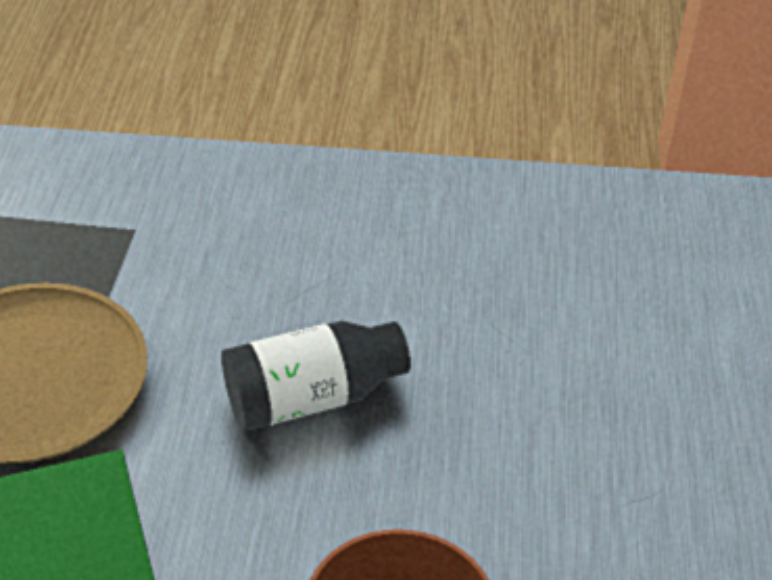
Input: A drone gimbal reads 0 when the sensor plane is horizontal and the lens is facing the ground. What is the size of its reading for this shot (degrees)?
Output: around 46 deg
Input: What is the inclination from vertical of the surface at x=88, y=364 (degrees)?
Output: around 90 deg
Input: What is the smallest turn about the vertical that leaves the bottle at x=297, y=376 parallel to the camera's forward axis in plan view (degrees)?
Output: around 68 deg
